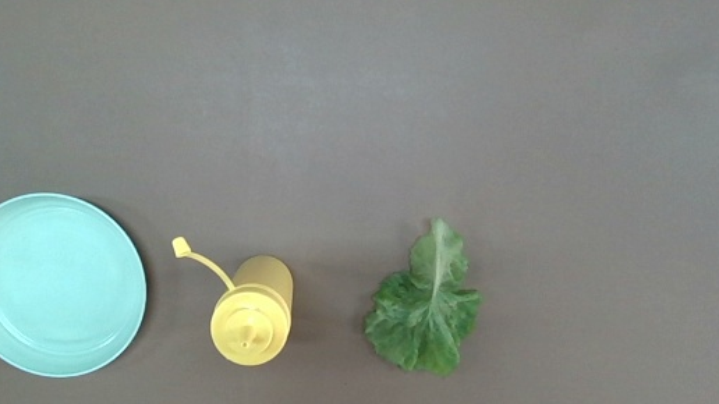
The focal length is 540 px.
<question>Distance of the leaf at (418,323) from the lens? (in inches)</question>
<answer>I'd say 22.2 in.</answer>
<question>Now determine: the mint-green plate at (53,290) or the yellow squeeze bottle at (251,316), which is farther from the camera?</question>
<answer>The mint-green plate is farther.</answer>
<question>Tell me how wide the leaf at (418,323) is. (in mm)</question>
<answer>It's about 104 mm across.</answer>
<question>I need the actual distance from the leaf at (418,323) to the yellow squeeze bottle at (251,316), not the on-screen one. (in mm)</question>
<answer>Straight line: 218 mm.</answer>
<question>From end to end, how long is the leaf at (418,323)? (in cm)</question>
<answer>About 15.5 cm, I think.</answer>
